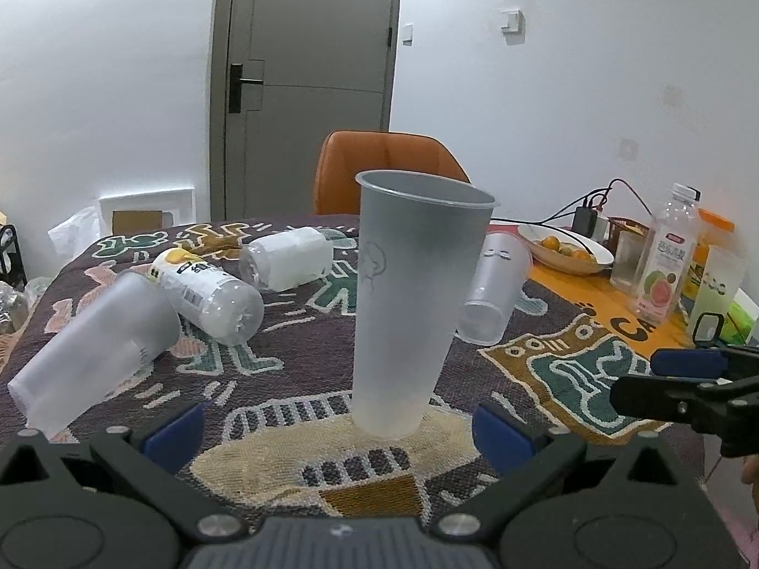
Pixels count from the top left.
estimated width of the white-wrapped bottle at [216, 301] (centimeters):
5.7
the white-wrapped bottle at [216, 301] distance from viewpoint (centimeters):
35.5
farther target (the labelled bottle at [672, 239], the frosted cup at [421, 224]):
labelled bottle
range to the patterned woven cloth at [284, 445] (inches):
10.9
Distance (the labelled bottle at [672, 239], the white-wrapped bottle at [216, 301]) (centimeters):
61.3
